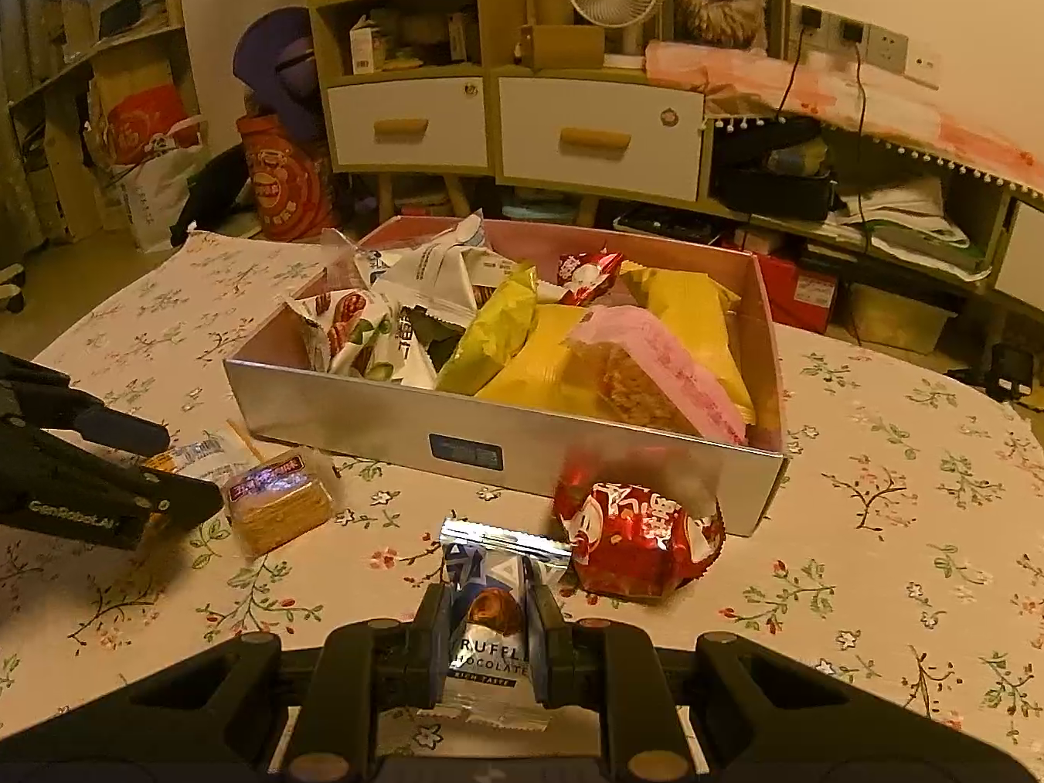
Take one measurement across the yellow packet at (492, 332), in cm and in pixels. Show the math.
Physical span ~ 2.3 cm
Edge pixels: (473, 320), (518, 349)
Apparent span = sqrt((518 - 473)**2 + (349 - 320)**2) = 54 px
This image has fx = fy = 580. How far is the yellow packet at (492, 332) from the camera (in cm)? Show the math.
Depth = focal length * physical span / apparent span = 580 * 2.3 / 54 = 24.7 cm
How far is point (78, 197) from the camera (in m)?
1.670
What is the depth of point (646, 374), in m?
0.208
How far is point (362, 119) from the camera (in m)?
1.014
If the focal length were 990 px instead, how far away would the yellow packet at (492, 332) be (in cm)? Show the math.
Depth = focal length * physical span / apparent span = 990 * 2.3 / 54 = 42.2 cm
